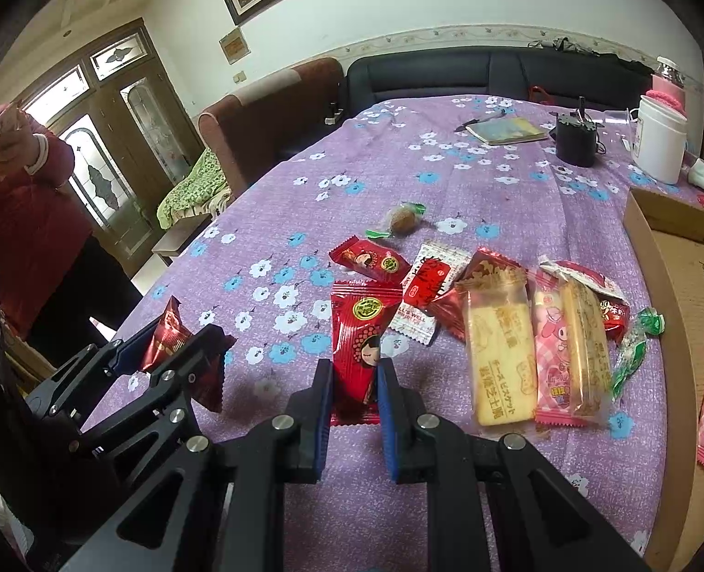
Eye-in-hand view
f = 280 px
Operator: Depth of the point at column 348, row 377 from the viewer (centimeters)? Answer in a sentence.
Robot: The point at column 348, row 377 sits about 11.8cm away.
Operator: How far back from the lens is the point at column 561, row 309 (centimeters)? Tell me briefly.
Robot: 12.8cm from the camera.
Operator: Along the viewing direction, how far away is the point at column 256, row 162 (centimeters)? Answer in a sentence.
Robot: That's 125.2cm.
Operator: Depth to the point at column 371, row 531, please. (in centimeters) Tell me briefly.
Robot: 10.3cm, roughly.
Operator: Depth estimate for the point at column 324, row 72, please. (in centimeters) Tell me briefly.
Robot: Approximately 135.8cm.
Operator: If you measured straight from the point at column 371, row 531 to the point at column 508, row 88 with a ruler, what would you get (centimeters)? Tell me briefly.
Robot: ~147.3cm
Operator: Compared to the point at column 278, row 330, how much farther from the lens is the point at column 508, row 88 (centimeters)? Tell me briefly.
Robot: About 68.8cm.
